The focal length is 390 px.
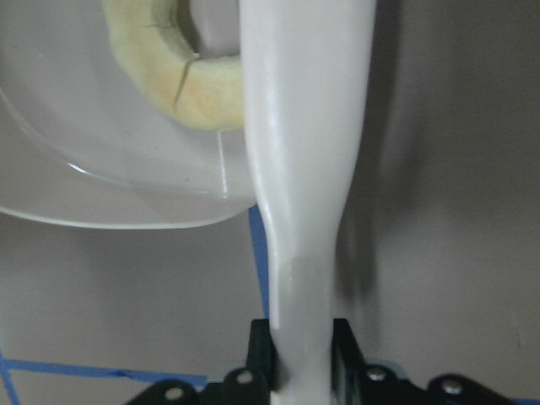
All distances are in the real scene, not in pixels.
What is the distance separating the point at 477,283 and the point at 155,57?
0.196m

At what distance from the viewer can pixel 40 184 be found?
0.686ft

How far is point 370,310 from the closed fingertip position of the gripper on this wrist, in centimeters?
7.6

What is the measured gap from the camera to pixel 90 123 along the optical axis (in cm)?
21.8

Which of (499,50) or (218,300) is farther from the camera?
(218,300)

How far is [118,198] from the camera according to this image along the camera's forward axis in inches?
8.57

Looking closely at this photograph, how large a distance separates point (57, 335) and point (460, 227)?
0.280 metres

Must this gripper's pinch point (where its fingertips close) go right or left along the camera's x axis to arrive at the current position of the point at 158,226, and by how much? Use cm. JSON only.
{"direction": "left", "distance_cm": 6.9}

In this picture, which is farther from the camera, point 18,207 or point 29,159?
point 29,159

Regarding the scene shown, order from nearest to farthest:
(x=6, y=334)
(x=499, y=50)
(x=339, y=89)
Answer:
(x=339, y=89) < (x=499, y=50) < (x=6, y=334)

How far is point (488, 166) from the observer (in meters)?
0.185

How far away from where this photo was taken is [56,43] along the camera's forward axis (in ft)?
0.676

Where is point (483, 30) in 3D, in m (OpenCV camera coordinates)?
(0.090, -0.073, 0.168)

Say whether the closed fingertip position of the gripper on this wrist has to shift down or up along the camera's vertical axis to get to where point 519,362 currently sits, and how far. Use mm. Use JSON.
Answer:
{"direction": "down", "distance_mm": 29}

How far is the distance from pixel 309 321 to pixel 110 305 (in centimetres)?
17.8

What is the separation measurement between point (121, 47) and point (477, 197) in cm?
18.4

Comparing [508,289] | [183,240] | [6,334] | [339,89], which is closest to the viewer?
[339,89]

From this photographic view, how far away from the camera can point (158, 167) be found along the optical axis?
21.8cm

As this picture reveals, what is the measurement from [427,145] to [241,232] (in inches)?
4.28

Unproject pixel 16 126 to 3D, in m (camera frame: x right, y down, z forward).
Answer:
(-0.148, -0.042, 0.223)

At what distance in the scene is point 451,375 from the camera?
0.108 metres

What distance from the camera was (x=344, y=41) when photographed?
0.119 meters

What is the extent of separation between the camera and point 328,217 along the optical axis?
133 millimetres

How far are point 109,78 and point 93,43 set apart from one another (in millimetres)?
18

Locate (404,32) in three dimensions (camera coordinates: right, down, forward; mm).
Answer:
(58, -75, 174)

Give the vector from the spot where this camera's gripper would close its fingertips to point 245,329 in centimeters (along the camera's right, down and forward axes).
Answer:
(-2.9, 2.1, 8.5)

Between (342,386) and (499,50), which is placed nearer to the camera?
(342,386)
